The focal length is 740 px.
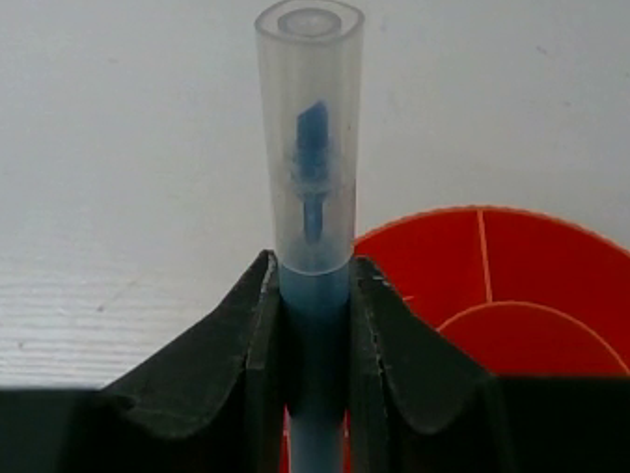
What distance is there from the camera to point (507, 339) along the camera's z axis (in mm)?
211

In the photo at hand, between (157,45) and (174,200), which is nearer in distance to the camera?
(174,200)

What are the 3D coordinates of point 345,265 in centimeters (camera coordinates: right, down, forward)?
(0.5, 0.5, 12.7)

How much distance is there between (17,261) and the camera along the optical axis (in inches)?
13.22

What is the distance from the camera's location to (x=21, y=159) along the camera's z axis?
36.1 cm

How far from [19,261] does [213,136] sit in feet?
0.356

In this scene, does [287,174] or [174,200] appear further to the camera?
[174,200]

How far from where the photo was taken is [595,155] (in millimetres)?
365

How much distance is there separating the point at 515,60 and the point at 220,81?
160 mm

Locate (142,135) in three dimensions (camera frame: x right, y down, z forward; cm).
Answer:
(-8.7, -5.2, 36.8)

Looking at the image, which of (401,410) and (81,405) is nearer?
(81,405)

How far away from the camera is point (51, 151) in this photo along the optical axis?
36.3cm

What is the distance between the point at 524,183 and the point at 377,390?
29.1cm

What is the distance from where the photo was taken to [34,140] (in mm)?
366

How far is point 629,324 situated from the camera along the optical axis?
24.4 centimetres

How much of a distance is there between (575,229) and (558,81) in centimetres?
17.4

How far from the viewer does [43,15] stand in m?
0.404

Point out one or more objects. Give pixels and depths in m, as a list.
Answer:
- orange-red pot (545, 283): 0.247 m
- blue pen (310, 153): 0.113 m
